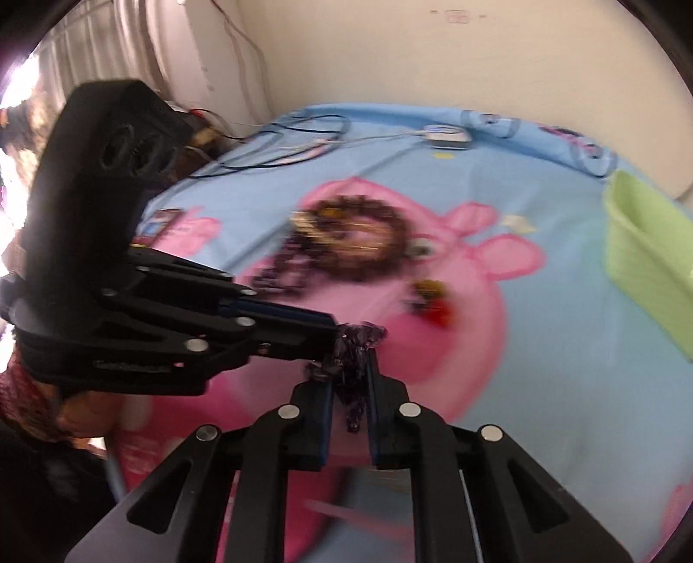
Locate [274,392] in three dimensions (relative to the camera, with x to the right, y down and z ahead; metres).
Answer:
(-0.039, 0.051, 0.131)

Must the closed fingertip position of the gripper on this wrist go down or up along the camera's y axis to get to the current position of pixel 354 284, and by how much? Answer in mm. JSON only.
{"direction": "up", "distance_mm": 44}

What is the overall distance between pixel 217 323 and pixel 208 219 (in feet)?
0.811

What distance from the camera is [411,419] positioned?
75 mm

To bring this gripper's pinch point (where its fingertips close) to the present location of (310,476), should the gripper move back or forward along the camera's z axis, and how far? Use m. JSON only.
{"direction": "back", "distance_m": 0.030}

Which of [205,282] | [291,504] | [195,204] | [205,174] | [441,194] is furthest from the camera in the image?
[205,174]

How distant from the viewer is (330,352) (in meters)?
0.121

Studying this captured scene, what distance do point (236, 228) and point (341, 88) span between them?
423 millimetres

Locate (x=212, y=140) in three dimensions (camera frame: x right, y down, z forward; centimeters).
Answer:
(-37.6, -42.7, 56.9)

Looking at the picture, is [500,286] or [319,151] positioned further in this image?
[319,151]

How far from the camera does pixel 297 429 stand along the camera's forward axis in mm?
75

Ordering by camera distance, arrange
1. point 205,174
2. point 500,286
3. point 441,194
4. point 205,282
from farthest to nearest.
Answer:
point 205,174 > point 441,194 > point 500,286 > point 205,282

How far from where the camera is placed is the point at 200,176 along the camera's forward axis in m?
0.416

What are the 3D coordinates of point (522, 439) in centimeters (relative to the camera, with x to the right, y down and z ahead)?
(7.9, 6.6, 8.9)

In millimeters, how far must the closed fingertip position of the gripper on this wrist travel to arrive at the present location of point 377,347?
19

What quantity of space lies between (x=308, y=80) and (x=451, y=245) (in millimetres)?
568

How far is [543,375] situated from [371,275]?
11.9cm

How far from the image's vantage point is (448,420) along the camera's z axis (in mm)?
105

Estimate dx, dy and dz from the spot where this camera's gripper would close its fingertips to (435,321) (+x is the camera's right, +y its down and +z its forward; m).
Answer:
(0.046, -0.023, 0.010)

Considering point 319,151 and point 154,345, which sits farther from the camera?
point 319,151

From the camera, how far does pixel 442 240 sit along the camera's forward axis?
0.181 metres

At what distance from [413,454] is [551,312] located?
4.86 inches

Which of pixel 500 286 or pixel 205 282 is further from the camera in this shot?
pixel 500 286

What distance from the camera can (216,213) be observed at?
28.7cm

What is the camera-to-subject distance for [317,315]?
0.416 feet

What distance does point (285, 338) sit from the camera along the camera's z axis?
11.0cm

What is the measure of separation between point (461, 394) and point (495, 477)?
6.6cm
